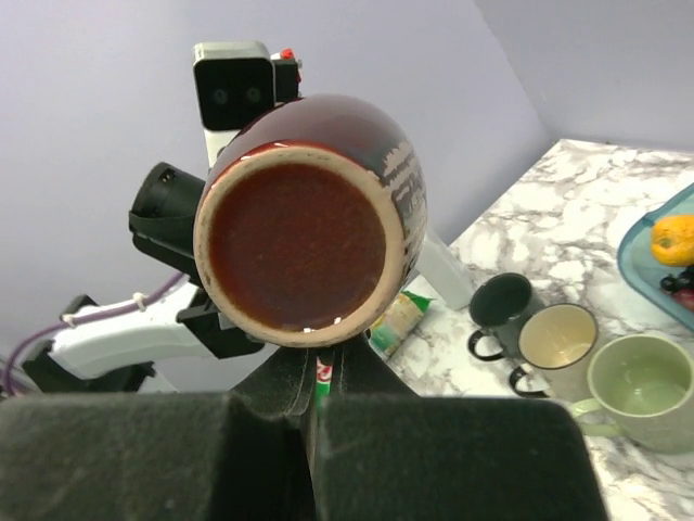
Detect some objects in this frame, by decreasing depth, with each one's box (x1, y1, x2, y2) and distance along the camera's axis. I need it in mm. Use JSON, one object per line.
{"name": "cream and black mug", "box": [509, 303, 602, 402], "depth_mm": 534}
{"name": "blue plate", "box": [617, 183, 694, 331], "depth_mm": 486}
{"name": "light green mug", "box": [569, 334, 694, 453], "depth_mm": 451}

